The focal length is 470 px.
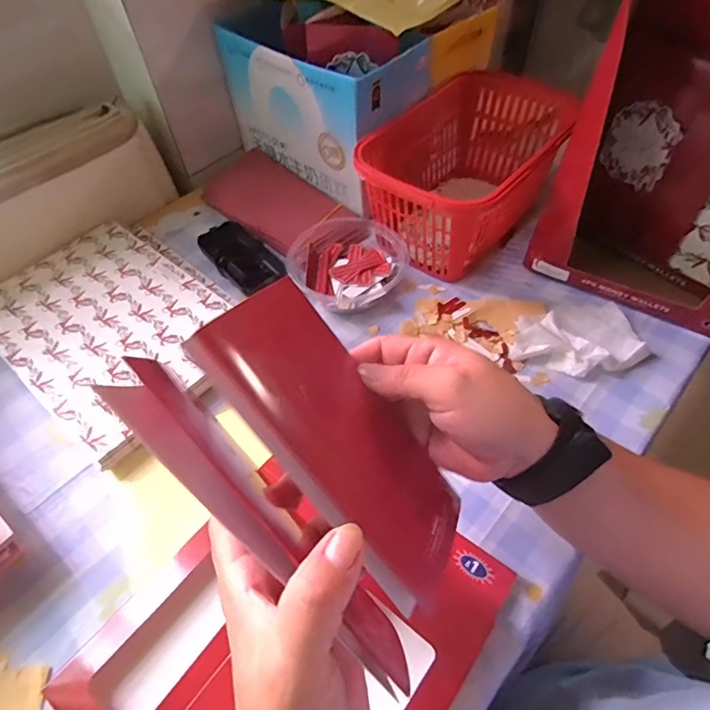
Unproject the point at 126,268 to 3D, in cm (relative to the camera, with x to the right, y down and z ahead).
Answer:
(-24.1, -9.2, 49.9)

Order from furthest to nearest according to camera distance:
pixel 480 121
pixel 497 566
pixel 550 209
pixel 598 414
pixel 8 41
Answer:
pixel 8 41
pixel 480 121
pixel 550 209
pixel 598 414
pixel 497 566

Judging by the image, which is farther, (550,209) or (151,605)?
(550,209)

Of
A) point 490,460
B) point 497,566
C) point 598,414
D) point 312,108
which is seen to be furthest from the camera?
point 312,108

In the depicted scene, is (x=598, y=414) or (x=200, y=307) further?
(x=200, y=307)

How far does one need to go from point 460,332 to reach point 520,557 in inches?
7.70

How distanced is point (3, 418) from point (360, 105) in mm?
431

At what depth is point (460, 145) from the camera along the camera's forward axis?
1.887 feet

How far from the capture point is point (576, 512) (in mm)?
280

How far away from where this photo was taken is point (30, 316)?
18.29 inches

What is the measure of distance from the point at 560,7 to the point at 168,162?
1772 mm

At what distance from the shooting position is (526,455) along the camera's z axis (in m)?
0.256

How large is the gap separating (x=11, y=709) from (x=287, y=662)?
0.254 meters

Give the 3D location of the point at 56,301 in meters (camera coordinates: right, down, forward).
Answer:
(-0.300, -0.054, 0.475)

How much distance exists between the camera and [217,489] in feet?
0.623

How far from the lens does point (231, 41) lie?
50.5 cm

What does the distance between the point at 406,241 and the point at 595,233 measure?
0.199 meters

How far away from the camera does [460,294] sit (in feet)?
1.599

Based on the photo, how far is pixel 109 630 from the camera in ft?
1.027

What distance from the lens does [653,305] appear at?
441 millimetres

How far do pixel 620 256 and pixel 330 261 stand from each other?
0.300m

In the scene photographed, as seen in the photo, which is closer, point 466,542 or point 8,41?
point 466,542

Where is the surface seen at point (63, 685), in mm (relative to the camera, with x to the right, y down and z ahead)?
(-178, 202, 289)
